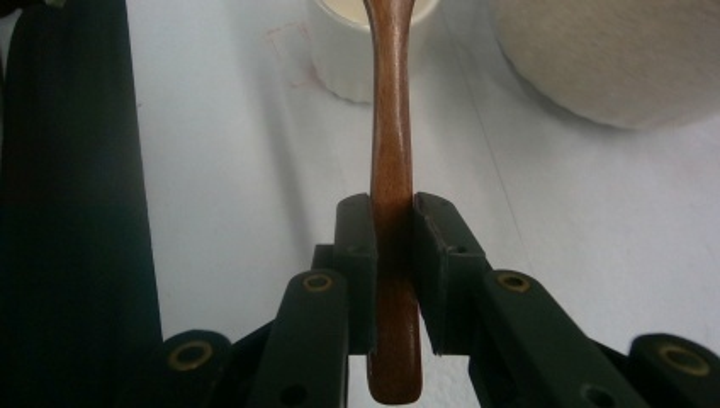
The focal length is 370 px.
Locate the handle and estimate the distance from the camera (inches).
(391,170), 3.8 in
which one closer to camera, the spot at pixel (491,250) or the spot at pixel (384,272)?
the spot at pixel (384,272)
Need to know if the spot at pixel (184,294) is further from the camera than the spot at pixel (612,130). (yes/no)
no
